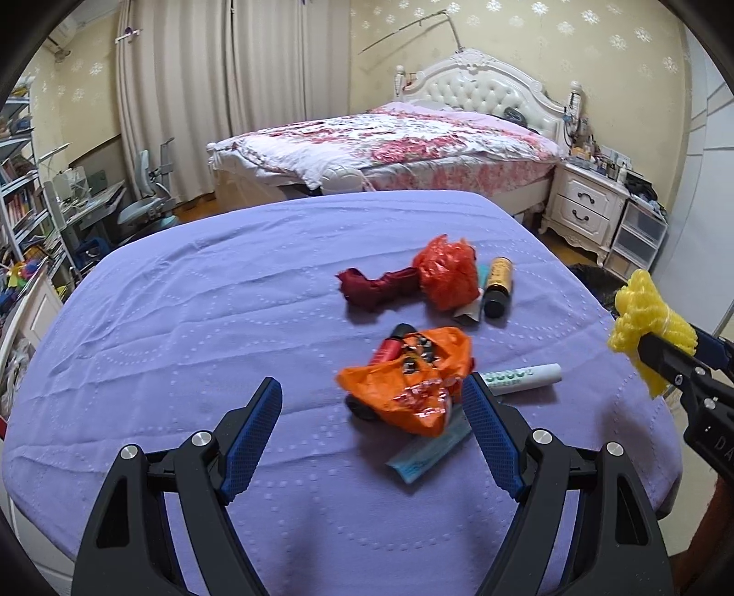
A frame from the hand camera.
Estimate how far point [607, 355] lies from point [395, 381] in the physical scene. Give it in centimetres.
The distance is about 20.1 cm.
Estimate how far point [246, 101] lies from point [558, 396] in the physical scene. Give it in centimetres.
The distance is about 301.0 cm.
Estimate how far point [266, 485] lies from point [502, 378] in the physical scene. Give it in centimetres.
The distance is about 15.9 cm.
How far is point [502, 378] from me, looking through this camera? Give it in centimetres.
Looks like 16.4 cm.
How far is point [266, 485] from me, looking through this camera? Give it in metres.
I'd say 0.129 m.
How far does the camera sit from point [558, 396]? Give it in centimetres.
Roughly 16.2 cm from the viewpoint.
